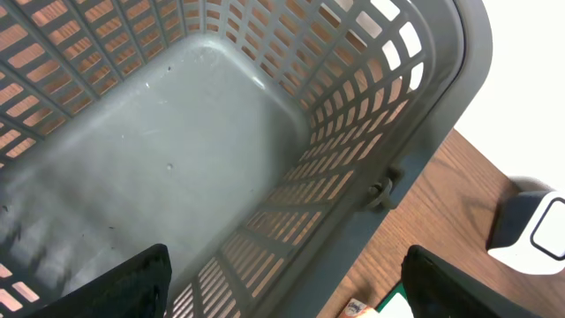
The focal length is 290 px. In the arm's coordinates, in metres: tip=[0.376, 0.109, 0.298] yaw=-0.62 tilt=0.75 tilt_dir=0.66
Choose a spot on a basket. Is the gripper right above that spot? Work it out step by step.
Basket: pixel (441, 105)
Spot straight below the gripper: (225, 241)
Gap right in the image ~ 0.096 m
Gap up in the image ~ 0.079 m
Image right, in the arm's axes = (cos(yaw), sin(yaw)) = (cos(-0.62), sin(-0.62)) = (0.814, -0.581)
Image up, in the arm's axes = (-sin(yaw), cos(yaw)) = (0.581, 0.814)
Move = gap right * image right + gap up * image up = 0.096 * (0.814, -0.581) + 0.079 * (0.581, 0.814) = (0.124, 0.009) m
Target = tip + move = (0.376, 0.109) + (0.124, 0.009) = (0.500, 0.118) m
Length of the move = sqrt(0.124**2 + 0.009**2) = 0.124 m
Lined up (within 0.02 m)? 0.124 >= 0.02, so no
